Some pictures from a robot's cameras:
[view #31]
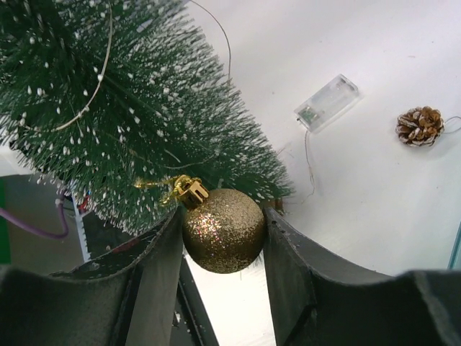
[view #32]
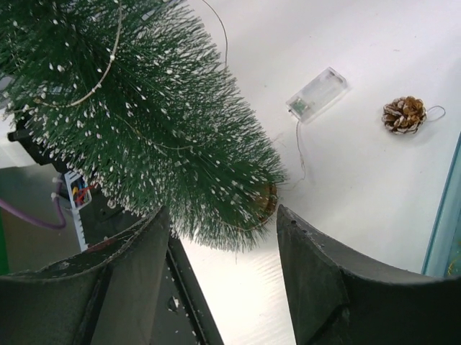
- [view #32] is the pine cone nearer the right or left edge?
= right
